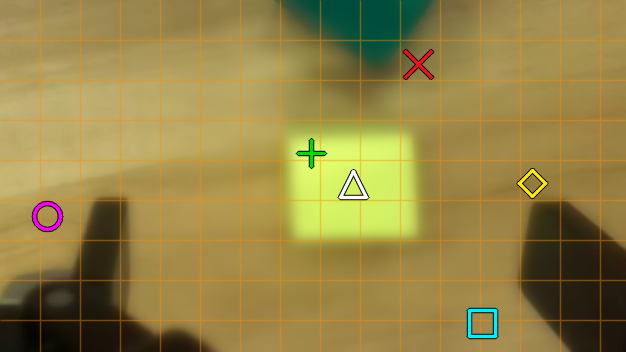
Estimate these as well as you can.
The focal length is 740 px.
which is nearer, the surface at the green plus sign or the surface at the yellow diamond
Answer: Looks like the surface at the green plus sign.
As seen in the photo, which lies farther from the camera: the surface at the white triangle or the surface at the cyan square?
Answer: The surface at the cyan square is more distant.
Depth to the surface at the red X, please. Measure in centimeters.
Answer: It's about 24 centimetres away.
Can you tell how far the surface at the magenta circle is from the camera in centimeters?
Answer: Roughly 23 centimetres from the viewpoint.
